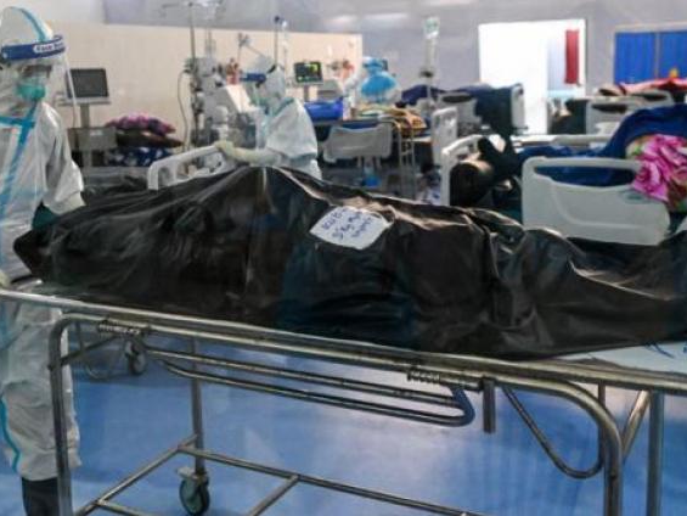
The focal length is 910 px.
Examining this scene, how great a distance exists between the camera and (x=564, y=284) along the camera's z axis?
162 cm

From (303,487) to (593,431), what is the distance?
3.80 feet

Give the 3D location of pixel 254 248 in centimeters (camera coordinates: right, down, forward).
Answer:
(-18, -2, 180)

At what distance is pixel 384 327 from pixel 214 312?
1.24ft

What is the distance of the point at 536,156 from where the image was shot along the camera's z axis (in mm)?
3821

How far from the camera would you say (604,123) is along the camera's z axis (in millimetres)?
5975

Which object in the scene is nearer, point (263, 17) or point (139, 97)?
point (139, 97)

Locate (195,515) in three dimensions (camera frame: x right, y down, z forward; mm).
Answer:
(-460, 798, 2808)

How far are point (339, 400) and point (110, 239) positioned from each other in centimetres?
62

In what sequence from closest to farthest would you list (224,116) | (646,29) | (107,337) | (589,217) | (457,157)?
1. (107,337)
2. (589,217)
3. (457,157)
4. (224,116)
5. (646,29)

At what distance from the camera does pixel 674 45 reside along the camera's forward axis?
9788 mm

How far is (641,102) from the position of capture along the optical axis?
6.37 metres

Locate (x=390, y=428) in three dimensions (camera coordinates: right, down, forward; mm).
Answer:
(181, 653, 3468)

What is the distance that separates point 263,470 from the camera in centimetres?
246

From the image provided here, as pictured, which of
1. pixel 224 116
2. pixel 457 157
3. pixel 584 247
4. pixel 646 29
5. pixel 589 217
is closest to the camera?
pixel 584 247

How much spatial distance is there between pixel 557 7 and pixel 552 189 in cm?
765

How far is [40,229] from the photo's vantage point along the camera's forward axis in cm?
212

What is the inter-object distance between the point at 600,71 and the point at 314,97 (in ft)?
11.8

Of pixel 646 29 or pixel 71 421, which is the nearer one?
pixel 71 421

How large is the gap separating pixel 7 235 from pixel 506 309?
5.01ft

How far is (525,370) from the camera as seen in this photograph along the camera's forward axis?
5.01ft

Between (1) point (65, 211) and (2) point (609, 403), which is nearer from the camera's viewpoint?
(1) point (65, 211)

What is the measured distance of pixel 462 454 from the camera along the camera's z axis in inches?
127
